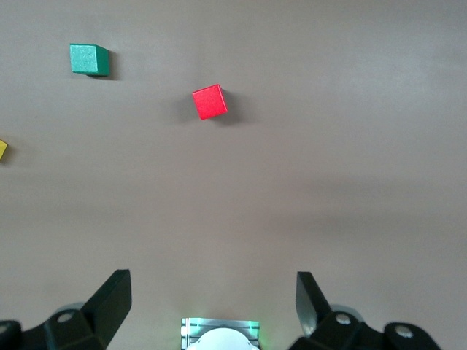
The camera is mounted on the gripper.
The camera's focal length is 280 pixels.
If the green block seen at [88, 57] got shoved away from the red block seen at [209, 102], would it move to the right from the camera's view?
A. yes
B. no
B
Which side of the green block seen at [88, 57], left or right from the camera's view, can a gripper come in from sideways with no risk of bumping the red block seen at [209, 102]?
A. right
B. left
B
